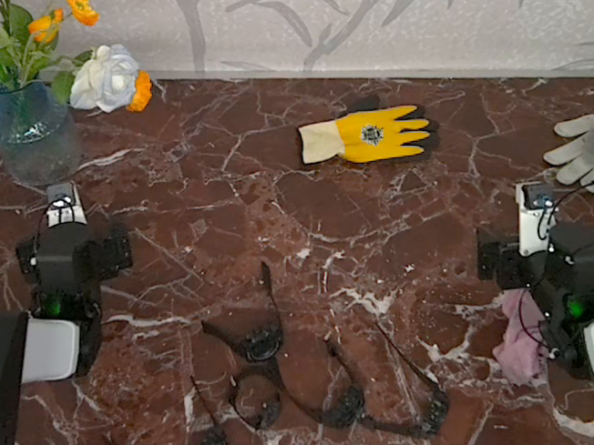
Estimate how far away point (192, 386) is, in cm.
86.4
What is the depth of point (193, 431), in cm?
84.0
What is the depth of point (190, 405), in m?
0.86
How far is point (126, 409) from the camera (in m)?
0.86
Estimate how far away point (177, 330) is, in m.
0.93
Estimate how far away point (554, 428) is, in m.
0.84
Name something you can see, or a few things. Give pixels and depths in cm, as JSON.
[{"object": "pink fluffy cloth", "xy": [521, 351], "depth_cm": 84.8}, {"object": "black watch curled strap", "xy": [259, 396], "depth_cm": 86.8}, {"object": "black watch", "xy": [432, 425], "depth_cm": 80.3}]
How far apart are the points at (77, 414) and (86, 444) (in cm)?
3.9
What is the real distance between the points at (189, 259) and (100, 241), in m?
0.17
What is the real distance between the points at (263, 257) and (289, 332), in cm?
12.0
